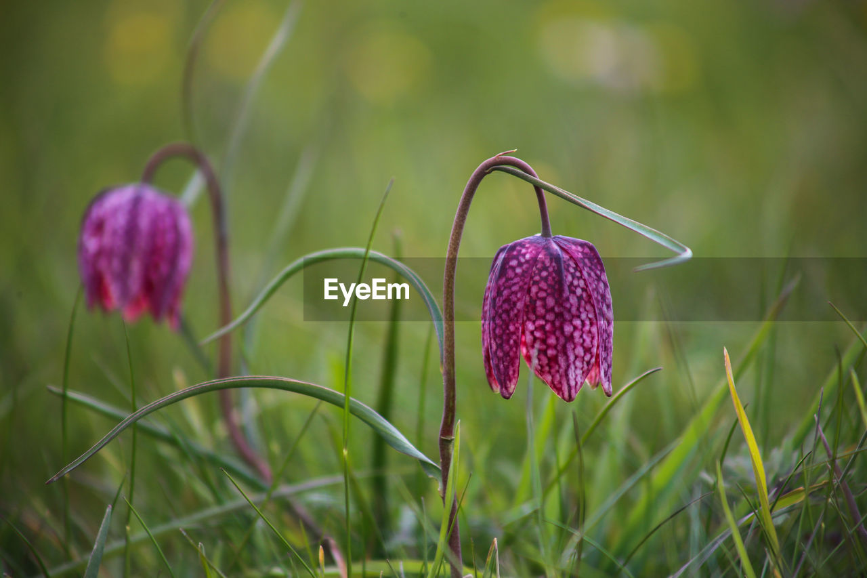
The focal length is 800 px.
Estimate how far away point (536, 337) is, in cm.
18.6
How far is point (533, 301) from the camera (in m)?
0.184
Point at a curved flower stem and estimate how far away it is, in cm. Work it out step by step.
Pixel: (450, 328)
Endpoints: (454, 574), (492, 158)
Size in the image = √((492 − 454)² + (574 − 158)²) = 418 px
True size ≈ 9.3 cm
Distance from the camera = focal length × true size / size in the image = 800 × 9.3 / 418 = 17.8 cm
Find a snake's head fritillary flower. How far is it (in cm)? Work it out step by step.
Pixel: (548, 315)
Endpoints: (541, 237), (560, 396)
Size in the image = √((560 − 541)² + (396 − 237)²) = 160 px
True size ≈ 3.7 cm
Distance from the camera = focal length × true size / size in the image = 800 × 3.7 / 160 = 18.5 cm
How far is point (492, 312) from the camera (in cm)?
18.7
